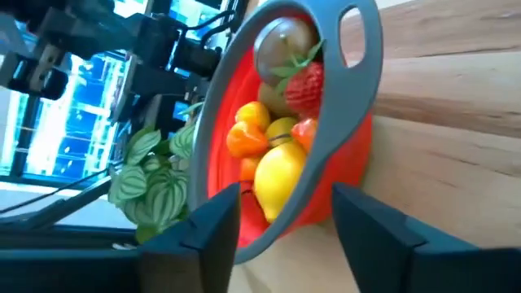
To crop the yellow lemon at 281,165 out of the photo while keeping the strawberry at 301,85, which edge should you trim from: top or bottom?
Bottom
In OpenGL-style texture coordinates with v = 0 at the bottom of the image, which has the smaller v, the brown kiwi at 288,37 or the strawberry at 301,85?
The strawberry
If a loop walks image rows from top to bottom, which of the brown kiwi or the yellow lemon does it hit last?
The yellow lemon
